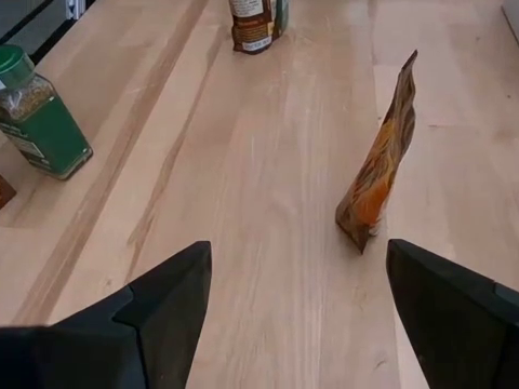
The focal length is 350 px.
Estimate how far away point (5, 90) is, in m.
0.247
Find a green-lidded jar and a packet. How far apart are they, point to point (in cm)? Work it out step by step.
Green-lidded jar: at (18, 98), depth ≈ 25.5 cm
Packet: at (357, 212), depth ≈ 23.3 cm
Gap across the image ≈ 25.7 cm
Depth gap = 25.5 - 23.3 = 2.2 cm
Total distance = √(gap across the image² + depth gap²) = √(25.7² + 2.2²) = 25.8 cm
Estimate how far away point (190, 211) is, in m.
0.288
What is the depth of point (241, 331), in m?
0.228
